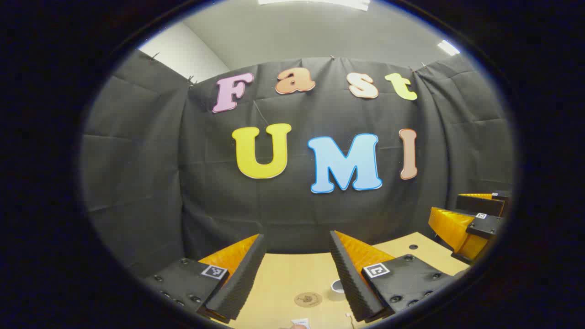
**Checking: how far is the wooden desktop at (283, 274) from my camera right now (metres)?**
0.465

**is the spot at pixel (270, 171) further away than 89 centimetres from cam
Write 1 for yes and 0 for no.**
0

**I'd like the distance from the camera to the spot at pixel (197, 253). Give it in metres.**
0.669

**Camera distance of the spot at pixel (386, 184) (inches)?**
23.8

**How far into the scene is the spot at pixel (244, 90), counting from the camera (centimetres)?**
68.2

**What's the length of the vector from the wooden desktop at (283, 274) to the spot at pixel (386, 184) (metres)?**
0.664

